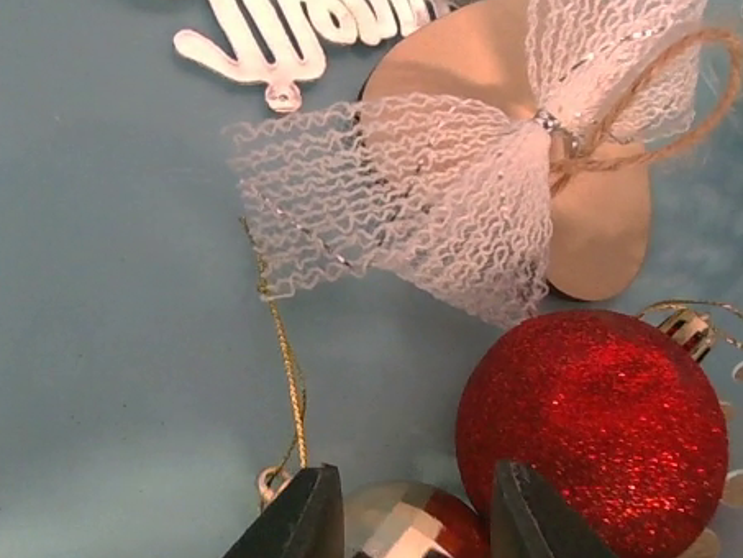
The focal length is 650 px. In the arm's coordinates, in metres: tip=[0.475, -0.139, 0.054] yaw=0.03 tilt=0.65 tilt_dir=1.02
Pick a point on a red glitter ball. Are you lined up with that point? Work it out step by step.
Red glitter ball: at (589, 397)
Going straight down, the gripper lands at: (394, 487)
Offset right in the picture ≈ 0.028 m
Offset up in the picture ≈ 0.014 m
Picture right, in the arm's axes = (cos(yaw), sin(yaw)) = (cos(0.03), sin(0.03)) = (1.000, 0.030)
Picture up, in the arm's axes = (-sin(yaw), cos(yaw)) = (-0.030, 1.000)
Move = offset right × picture right + offset up × picture up = 0.028 × (1.000, 0.030) + 0.014 × (-0.030, 1.000) = (0.028, 0.015) m
New position = tip + move = (0.475, -0.139) + (0.028, 0.015) = (0.503, -0.124) m
Distance to move = √(0.028² + 0.015²) = 0.032 m
Lined up (within 0.02 m)? 0.032 ≥ 0.02, so no
